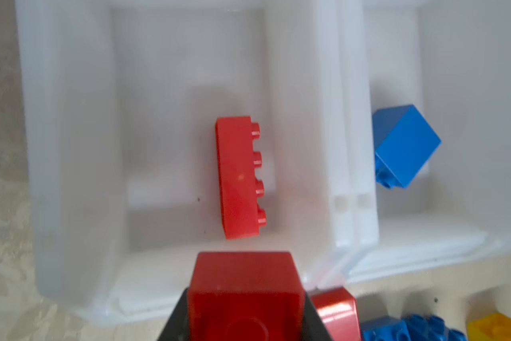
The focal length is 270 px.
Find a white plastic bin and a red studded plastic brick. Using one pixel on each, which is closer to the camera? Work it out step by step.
White plastic bin: pixel (300, 24), depth ≈ 12.6 cm
Red studded plastic brick: pixel (244, 291), depth ≈ 7.0 cm
Comparison: 7.0 < 12.6
Closer to the camera: red studded plastic brick
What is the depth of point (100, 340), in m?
0.170
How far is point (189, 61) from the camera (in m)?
0.176
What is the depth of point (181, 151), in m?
0.175
